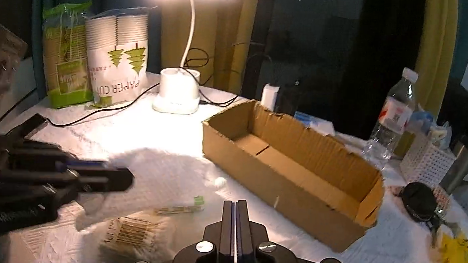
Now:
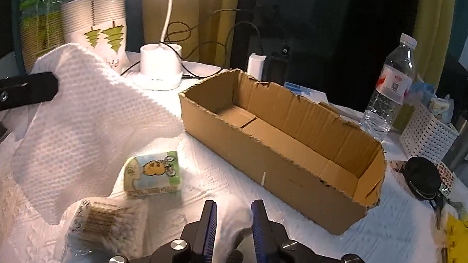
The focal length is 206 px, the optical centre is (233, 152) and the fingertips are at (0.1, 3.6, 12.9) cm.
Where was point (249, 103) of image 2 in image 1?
[263, 132]
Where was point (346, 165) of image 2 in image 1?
[349, 191]
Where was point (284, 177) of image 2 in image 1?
[294, 201]
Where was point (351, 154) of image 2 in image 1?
[354, 181]
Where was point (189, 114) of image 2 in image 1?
[209, 141]
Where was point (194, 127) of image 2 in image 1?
[214, 152]
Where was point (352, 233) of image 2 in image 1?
[352, 251]
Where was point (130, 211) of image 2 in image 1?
[160, 226]
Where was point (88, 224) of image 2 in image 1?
[120, 236]
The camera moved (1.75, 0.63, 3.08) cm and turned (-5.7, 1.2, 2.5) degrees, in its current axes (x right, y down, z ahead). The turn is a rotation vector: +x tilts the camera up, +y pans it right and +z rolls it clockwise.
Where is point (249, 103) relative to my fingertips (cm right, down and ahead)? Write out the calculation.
In image 1: (263, 132)
Lens distortion: small
Corrected for the turn = (263, 132) rotated by (5.7, -1.2, -2.5) degrees = (258, 110)
Shift in x = 258 - 249 = 9 px, too small to triangulate
Depth ≈ 33.7 cm
Right of the camera = (x - centre x) · depth / focal length = (249 - 233) · 33.7 / 206 = 2.6 cm
Down from the camera = (y - centre y) · depth / focal length = (103 - 152) · 33.7 / 206 = -8.0 cm
Offset = (right, down, depth) - fingertips = (2.6, -8.0, 33.7) - (0.1, 3.6, 12.9) = (2.5, -11.6, 20.8) cm
Between the fingers? no
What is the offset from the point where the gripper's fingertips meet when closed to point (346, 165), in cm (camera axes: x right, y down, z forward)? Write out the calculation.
In image 1: (349, 191)
Lens distortion: too large to triangulate
Depth ≈ 26.9 cm
Right of the camera ≈ 16.6 cm
Down from the camera ≈ 2.0 cm
Offset = (right, down, depth) - fingertips = (16.6, 2.0, 26.9) - (0.1, 3.6, 12.9) = (16.5, -1.6, 14.0) cm
Between the fingers? no
